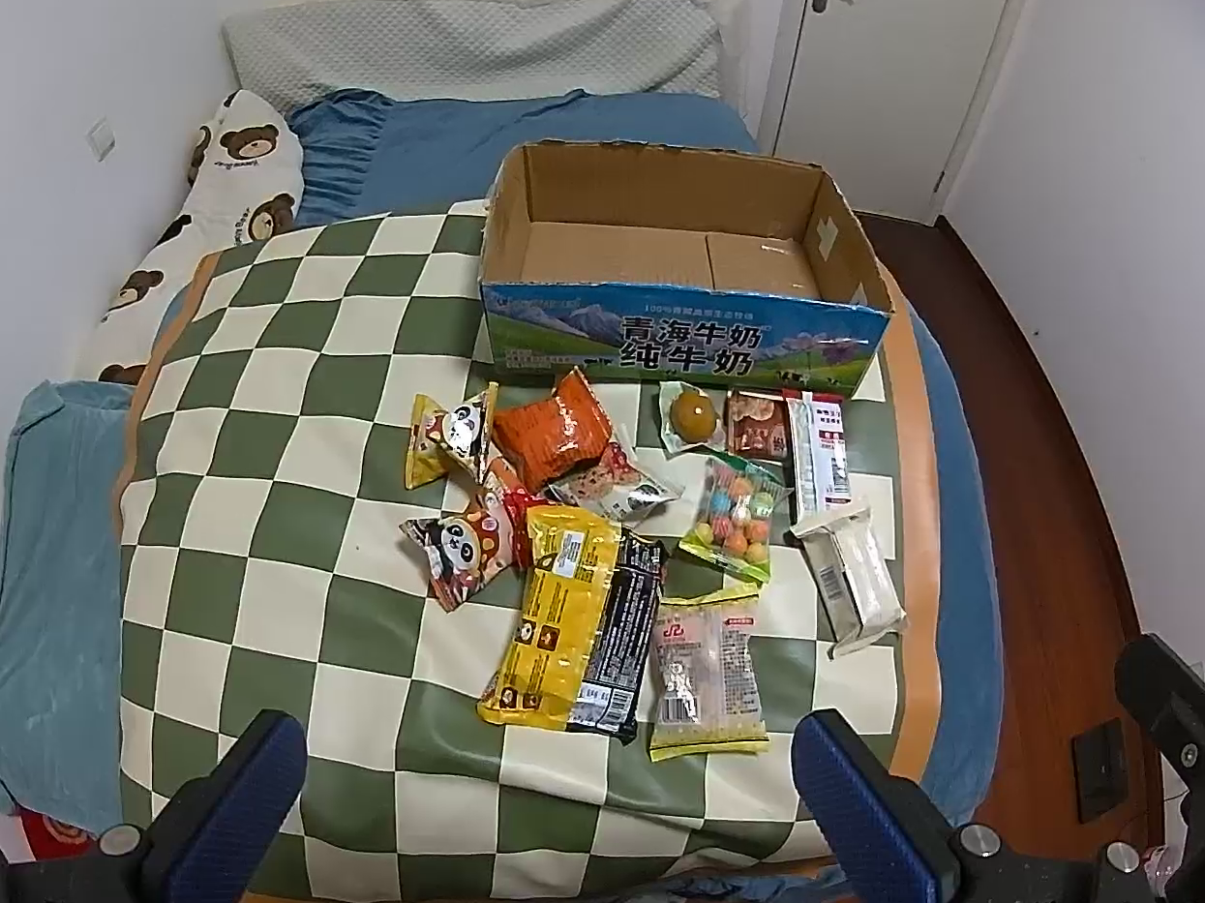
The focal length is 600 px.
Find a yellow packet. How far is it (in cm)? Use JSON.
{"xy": [533, 688], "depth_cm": 40.6}
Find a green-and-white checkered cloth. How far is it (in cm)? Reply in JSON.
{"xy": [276, 584], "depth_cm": 43.3}
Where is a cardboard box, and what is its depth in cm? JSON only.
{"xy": [625, 260], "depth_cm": 55.9}
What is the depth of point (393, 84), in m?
1.307
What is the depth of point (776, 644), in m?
0.420
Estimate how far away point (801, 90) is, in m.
1.398
